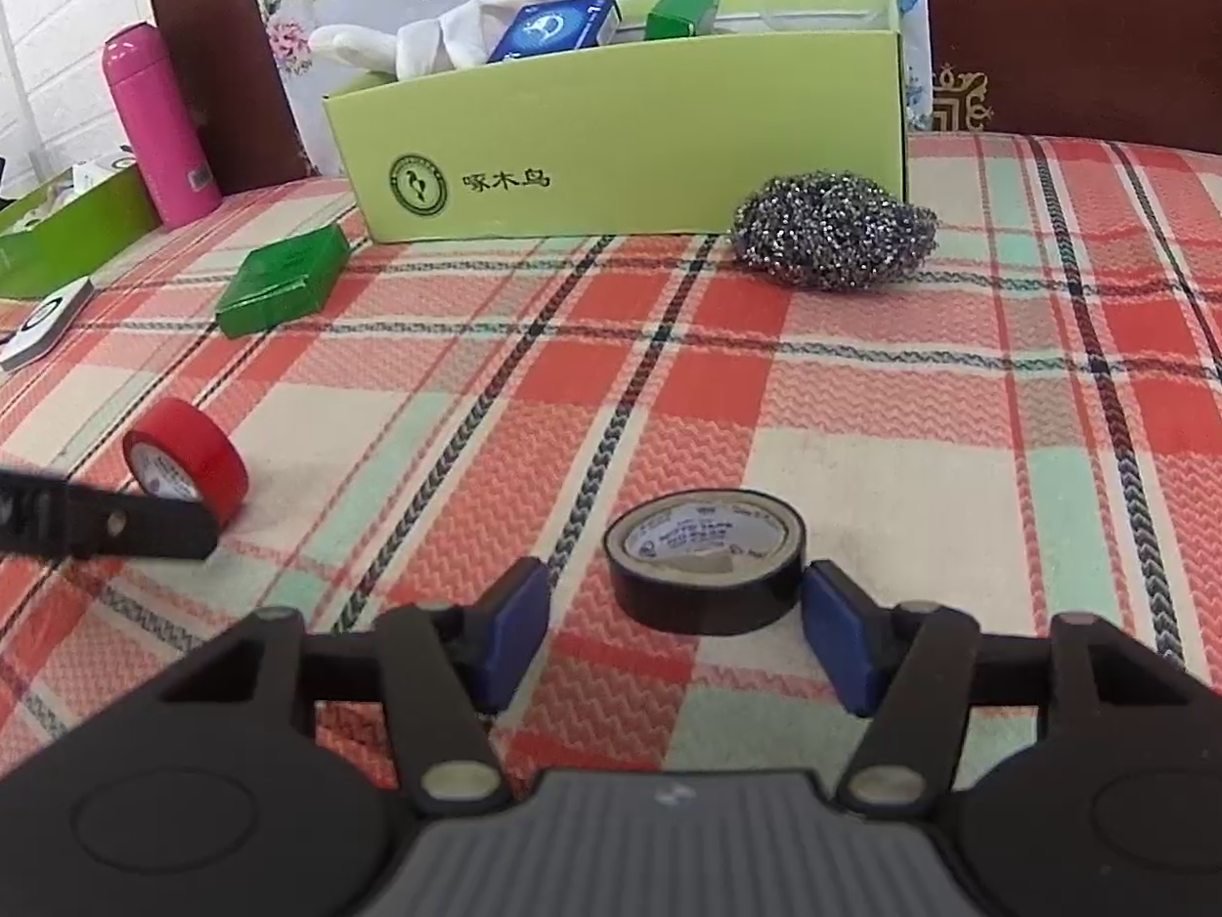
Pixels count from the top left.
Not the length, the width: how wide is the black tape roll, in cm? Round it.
4
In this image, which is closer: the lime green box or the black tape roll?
black tape roll
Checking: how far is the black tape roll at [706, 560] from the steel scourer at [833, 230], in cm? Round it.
15
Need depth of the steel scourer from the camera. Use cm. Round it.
25
